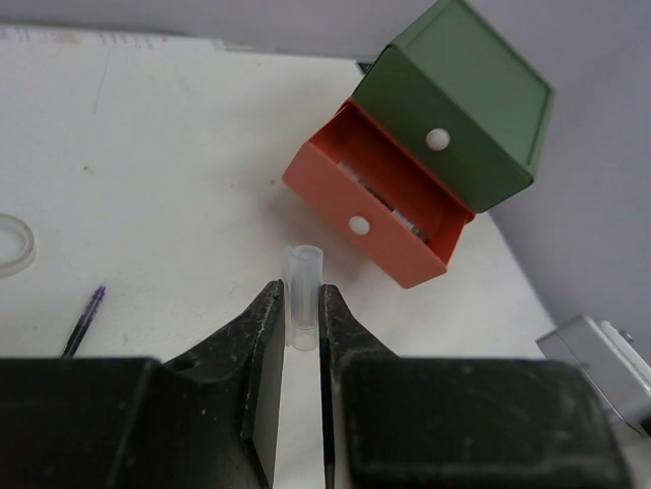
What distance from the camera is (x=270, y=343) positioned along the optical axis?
97 millimetres

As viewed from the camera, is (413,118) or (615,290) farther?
(615,290)

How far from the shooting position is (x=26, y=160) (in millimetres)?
378

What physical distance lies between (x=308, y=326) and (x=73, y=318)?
0.922 feet

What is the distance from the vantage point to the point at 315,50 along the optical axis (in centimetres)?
69.3

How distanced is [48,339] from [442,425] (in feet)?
1.253

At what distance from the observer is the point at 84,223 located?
37.9cm

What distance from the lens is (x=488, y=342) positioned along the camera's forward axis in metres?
0.574

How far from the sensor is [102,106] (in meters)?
0.440

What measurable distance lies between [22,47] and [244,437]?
0.532 m

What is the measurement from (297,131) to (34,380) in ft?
1.848

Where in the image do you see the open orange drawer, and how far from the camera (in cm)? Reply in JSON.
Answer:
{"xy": [326, 194], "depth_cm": 39.6}

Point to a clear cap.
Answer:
(303,267)

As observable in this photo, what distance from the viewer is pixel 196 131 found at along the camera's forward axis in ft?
1.594

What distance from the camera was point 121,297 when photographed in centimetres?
36.8

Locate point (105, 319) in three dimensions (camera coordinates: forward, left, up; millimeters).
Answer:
(354, 190, -63)

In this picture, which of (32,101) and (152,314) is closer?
(152,314)

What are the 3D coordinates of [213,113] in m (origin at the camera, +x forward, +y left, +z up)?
(0.510, 0.134, 0.172)

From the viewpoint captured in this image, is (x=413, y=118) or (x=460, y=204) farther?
(x=460, y=204)
